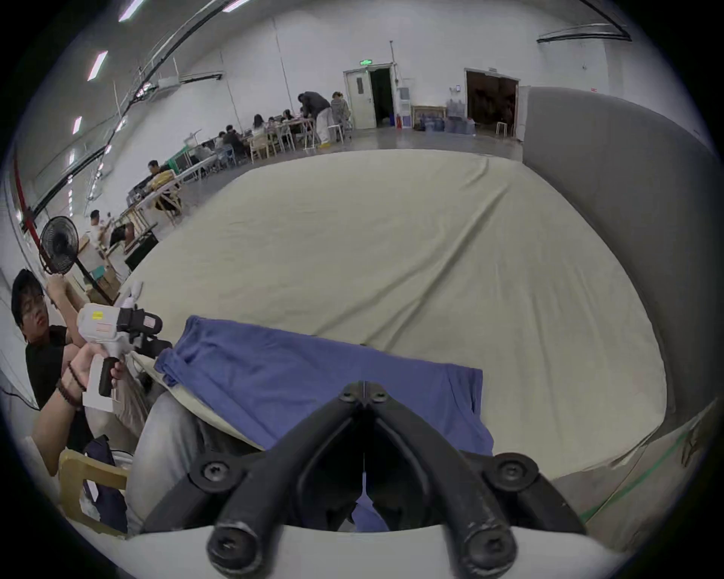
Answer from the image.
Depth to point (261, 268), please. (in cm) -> 48.0
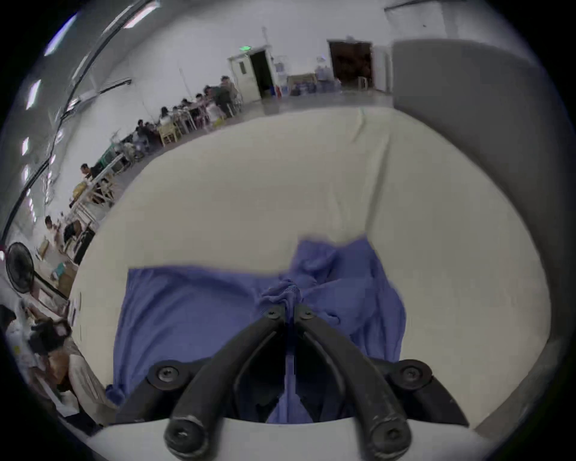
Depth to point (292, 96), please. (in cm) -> 463.3
